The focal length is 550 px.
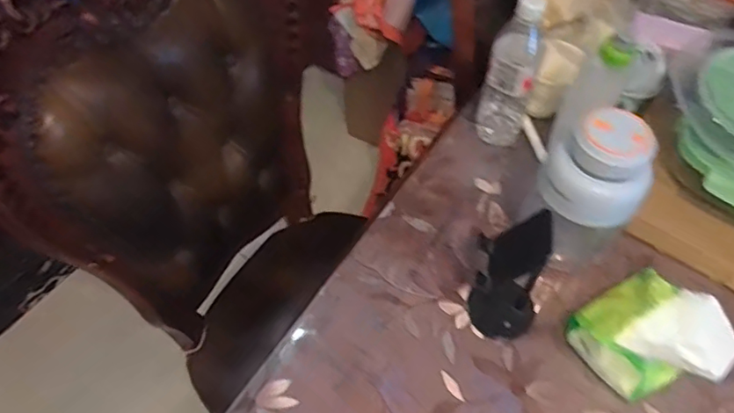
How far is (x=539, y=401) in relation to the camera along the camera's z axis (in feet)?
1.99

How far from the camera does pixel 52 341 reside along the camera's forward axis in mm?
1498

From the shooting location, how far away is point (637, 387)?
1.919 feet

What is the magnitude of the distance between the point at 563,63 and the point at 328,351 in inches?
21.01

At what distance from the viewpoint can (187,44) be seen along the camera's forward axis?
734mm

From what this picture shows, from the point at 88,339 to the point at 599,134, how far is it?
58.04 inches

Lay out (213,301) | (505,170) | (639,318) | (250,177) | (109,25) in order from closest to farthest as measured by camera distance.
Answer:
(639,318) < (109,25) < (505,170) < (250,177) < (213,301)

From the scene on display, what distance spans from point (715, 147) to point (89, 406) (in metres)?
1.61

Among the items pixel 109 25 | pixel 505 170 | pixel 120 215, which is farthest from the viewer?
pixel 505 170

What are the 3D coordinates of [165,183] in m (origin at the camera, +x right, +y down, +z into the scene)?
(-0.283, -0.033, 0.774)

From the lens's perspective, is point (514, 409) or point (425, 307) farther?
point (425, 307)

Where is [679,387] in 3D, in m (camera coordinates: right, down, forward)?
(0.342, 0.198, 0.603)

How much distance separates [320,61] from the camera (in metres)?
1.80

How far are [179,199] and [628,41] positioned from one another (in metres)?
0.62

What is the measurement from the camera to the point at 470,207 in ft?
2.49

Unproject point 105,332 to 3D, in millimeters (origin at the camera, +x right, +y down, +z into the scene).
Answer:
(-743, 358, 1556)

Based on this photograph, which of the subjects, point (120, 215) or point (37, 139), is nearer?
point (37, 139)

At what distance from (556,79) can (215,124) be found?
1.661 feet

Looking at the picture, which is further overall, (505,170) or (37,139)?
(505,170)

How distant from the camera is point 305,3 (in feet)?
5.25

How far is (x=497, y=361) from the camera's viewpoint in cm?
63.1

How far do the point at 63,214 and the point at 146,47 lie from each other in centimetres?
23.2

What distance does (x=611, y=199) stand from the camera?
23.30 inches
